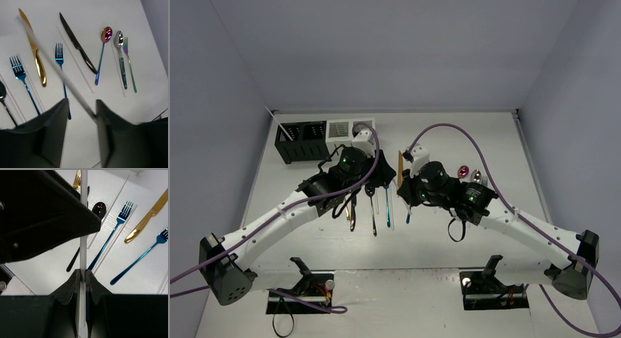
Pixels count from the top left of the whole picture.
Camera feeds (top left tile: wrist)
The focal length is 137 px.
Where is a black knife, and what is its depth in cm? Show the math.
Pixel: (78, 45)
Edges: (59, 17), (95, 73)
Span in the image = sqrt((95 - 59)^2 + (73 - 17)^2) = 67 px
True span ≈ 19.9 cm
Distance from the camera = focal length * true span / span in the image = 137 * 19.9 / 67 = 40.7 cm
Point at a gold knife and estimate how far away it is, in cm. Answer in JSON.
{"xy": [36, 49], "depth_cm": 35.9}
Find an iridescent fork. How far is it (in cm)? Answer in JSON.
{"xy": [128, 59], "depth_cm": 52.0}
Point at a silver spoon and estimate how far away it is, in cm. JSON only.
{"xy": [119, 40], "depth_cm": 48.4}
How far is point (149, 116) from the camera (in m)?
0.532
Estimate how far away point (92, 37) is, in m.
0.453
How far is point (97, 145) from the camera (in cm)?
40.8
